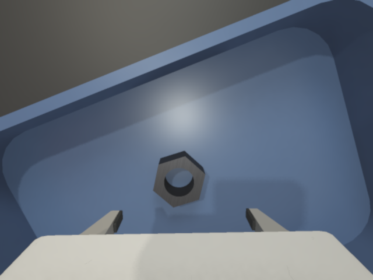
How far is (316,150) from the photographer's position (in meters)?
0.213

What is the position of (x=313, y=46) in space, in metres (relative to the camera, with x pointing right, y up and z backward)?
(0.105, 0.077, -0.196)

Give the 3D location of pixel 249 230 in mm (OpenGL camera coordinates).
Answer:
(60, -85, -225)

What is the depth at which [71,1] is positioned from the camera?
0.189 meters

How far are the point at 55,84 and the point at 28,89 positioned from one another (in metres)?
0.023

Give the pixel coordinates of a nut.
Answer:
(182, 192)

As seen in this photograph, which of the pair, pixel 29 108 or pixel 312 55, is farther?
pixel 312 55

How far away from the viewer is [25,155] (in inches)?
8.08

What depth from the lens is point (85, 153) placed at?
0.207 m

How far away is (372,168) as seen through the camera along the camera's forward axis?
20.2 cm

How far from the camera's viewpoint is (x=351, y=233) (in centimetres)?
22.9

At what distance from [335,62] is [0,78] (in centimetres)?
27.8

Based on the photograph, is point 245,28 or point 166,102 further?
point 166,102

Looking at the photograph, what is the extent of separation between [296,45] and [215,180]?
0.431 ft

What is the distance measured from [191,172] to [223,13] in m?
0.131

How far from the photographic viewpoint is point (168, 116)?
0.666 feet

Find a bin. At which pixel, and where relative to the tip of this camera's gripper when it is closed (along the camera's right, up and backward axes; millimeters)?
(226,113), offset (35, 66, -60)

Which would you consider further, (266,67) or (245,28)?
(266,67)

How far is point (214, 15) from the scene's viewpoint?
19.4cm
